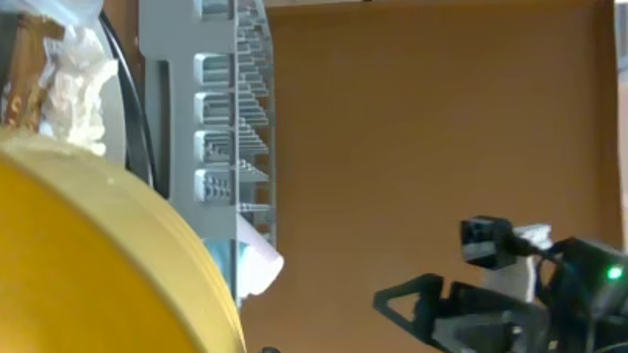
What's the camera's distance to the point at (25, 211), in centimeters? The depth is 10.8 cm.
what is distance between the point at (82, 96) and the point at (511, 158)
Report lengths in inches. Somewhere around 40.9 in.
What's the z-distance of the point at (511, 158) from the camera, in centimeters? I'd estimate 116.1 cm.
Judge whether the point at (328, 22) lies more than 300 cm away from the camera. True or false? false
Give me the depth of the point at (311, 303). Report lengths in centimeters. It's about 110.4 cm away.
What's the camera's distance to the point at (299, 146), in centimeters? Around 114.0 cm.
